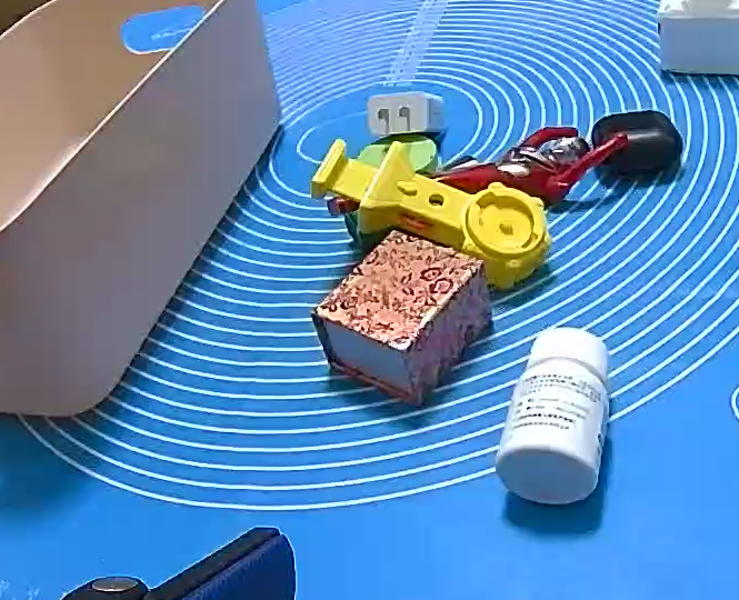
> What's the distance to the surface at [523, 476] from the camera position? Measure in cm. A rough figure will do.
29 cm
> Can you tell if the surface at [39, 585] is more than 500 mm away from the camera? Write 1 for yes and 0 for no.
0
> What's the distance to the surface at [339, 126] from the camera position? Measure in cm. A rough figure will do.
54 cm
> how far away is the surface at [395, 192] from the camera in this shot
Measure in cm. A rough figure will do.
39 cm
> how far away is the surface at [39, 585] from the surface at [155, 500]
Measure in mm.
67 mm
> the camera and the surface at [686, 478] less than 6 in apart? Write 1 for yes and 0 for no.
0
